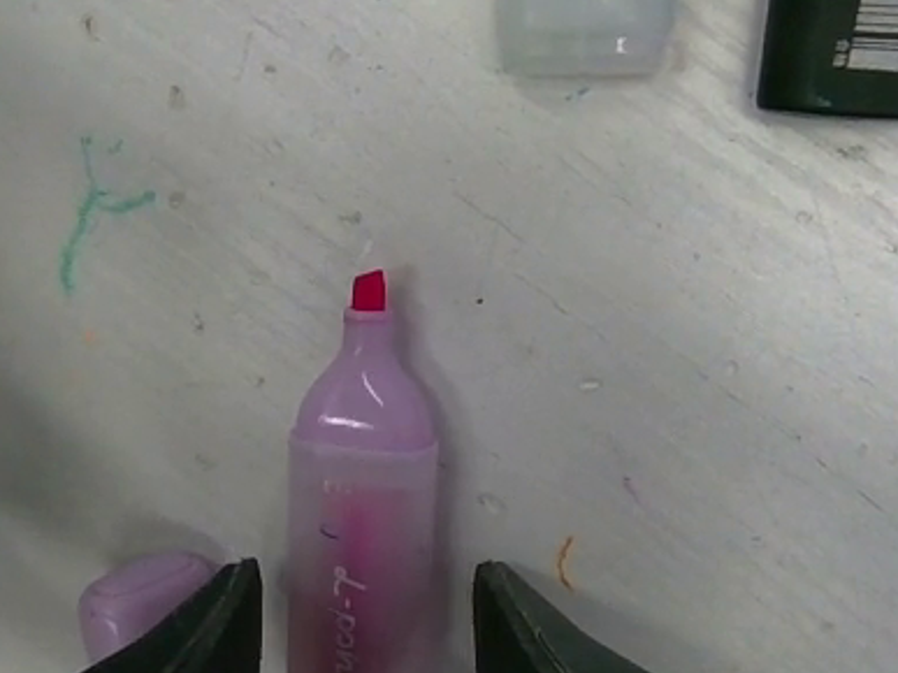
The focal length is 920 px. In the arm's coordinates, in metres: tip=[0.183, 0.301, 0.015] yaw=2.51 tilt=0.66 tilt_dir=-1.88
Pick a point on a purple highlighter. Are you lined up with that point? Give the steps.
Purple highlighter: pixel (363, 446)
Going straight down, the gripper lands at: (365, 548)
Offset right in the image: about 0.002 m
Offset up in the image: about 0.020 m
Image right, in the arm's axes = (cos(yaw), sin(yaw)) = (cos(2.51), sin(2.51)) = (-0.807, 0.590)
Image up, in the arm's axes = (-sin(yaw), cos(yaw)) = (-0.590, -0.807)
Move = offset right * image right + offset up * image up = 0.002 * (-0.807, 0.590) + 0.020 * (-0.590, -0.807) = (-0.013, -0.015) m
Goal = tip + move = (0.183, 0.301) + (-0.013, -0.015) = (0.170, 0.286) m
Length of the move = sqrt((-0.013)^2 + (-0.015)^2) = 0.01985 m
Lined up (within 0.02 m)? 0.01985 < 0.02, so yes
